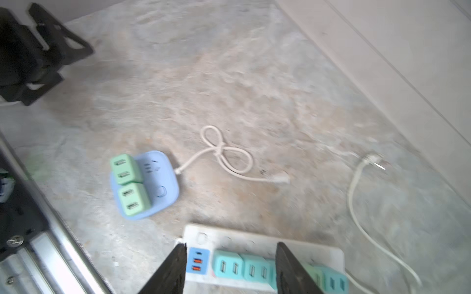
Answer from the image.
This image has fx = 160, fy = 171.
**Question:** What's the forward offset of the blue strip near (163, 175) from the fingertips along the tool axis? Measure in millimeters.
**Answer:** roughly 182 millimeters

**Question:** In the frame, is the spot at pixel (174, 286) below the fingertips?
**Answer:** yes

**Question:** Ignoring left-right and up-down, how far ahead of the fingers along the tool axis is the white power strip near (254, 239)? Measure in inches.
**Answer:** roughly 5.6 inches

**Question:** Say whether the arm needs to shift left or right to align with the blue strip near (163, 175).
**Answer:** left

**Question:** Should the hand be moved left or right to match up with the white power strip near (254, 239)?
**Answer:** right

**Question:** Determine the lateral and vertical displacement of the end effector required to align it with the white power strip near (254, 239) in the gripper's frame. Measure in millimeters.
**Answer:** right 46 millimeters, then down 171 millimeters

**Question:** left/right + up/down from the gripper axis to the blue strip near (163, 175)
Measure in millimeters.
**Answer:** left 116 millimeters, then down 71 millimeters

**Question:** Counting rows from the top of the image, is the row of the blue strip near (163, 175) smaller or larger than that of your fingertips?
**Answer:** smaller

